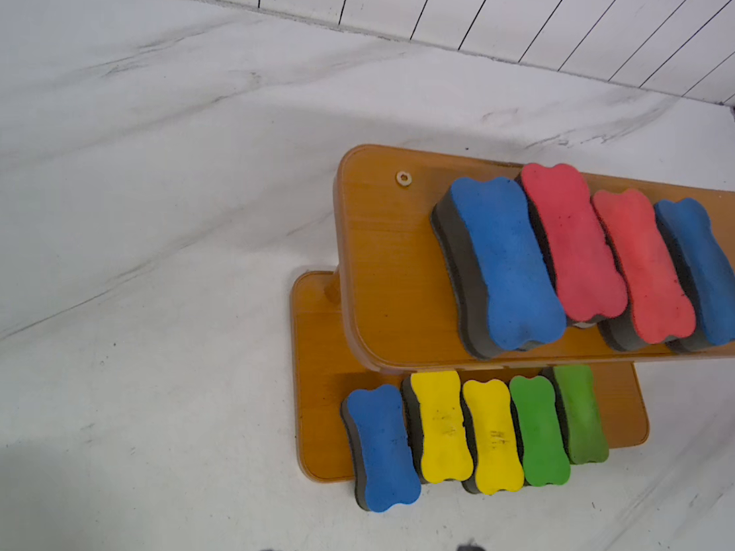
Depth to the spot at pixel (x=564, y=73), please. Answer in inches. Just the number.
20.7

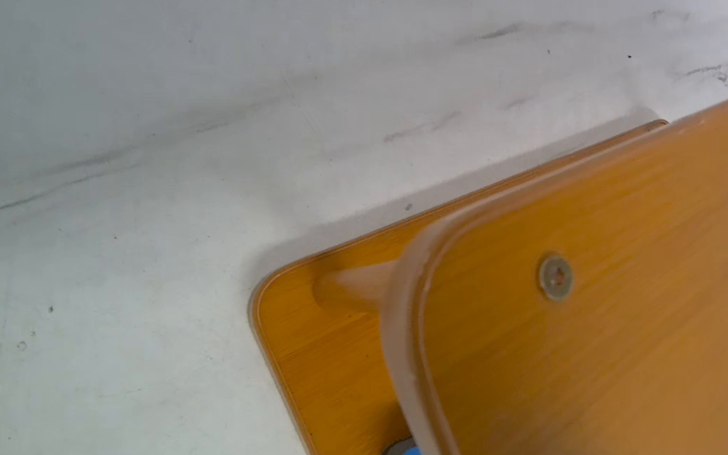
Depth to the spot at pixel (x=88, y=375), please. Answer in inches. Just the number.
7.2

